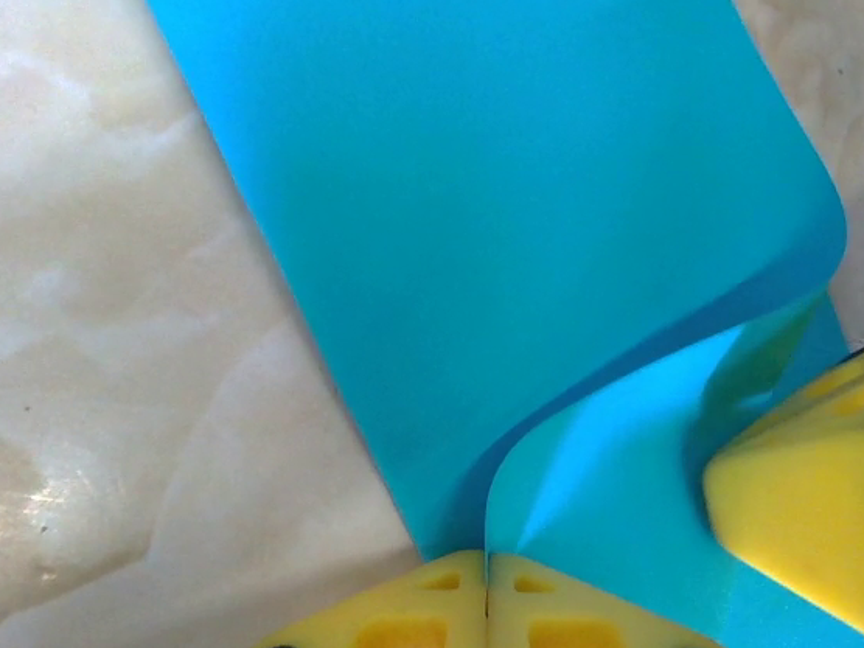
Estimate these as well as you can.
Question: How far does the hand need to go straight ahead to be even with the teal-blue paper at x=518, y=190, in centimeters?
Answer: 2.9cm

Question: Could you tell me the side and height adjustment to line the gripper up with the teal-blue paper at x=518, y=190, in centimeters?
Answer: right: 0.5cm, up: 5.4cm

